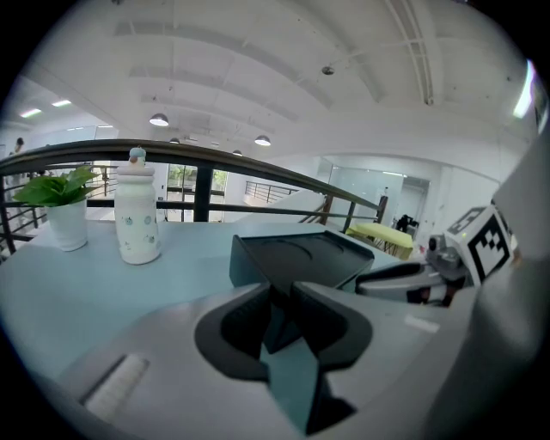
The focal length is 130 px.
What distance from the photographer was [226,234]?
0.387m

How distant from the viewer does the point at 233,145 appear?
5.461 metres

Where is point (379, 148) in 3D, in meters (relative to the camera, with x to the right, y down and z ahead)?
(2.345, -1.663, 2.329)

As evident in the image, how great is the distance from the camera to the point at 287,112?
365.6cm

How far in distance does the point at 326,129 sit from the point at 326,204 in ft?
7.635

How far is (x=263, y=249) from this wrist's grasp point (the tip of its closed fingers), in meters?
0.069

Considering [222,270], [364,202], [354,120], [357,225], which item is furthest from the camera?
[354,120]

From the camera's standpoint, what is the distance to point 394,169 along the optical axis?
321.6 centimetres

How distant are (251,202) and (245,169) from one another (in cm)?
613.5

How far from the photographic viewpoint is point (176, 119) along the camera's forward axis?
3413 mm

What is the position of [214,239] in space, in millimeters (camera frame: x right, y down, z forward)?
(-177, 54, 336)

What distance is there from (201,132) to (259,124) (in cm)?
251.8

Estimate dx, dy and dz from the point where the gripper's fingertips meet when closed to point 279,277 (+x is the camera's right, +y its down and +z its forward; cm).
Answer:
(-0.6, 0.8, 2.1)

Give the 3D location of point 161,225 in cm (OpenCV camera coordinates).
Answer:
(-36.4, 1.8, 32.3)

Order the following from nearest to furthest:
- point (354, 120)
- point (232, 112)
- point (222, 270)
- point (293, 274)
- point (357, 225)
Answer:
1. point (293, 274)
2. point (222, 270)
3. point (357, 225)
4. point (354, 120)
5. point (232, 112)

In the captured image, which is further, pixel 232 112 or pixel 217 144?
pixel 217 144

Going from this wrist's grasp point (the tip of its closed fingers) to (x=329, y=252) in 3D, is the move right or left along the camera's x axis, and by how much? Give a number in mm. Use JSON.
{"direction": "right", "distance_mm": 78}

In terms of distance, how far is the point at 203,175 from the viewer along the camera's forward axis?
18.82 inches

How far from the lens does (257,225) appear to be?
0.540 metres

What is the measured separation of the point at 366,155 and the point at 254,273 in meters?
3.743

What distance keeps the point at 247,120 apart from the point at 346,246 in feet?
18.614

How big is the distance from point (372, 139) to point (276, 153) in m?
3.697

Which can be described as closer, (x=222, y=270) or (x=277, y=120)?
(x=222, y=270)

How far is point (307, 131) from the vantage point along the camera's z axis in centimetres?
388.4

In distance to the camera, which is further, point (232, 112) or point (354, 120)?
point (232, 112)

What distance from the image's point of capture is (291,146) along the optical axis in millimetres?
4478

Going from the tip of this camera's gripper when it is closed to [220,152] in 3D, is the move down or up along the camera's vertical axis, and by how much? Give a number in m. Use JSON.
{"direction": "up", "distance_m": 0.330}
